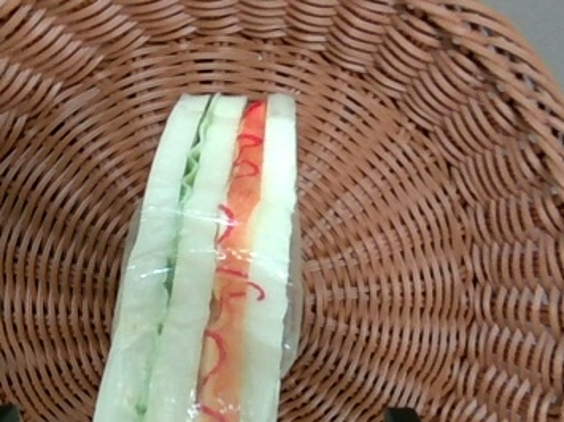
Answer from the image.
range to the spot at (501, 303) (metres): 0.26
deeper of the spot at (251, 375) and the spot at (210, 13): spot at (210, 13)
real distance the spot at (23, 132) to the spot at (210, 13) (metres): 0.09
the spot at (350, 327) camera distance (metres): 0.27
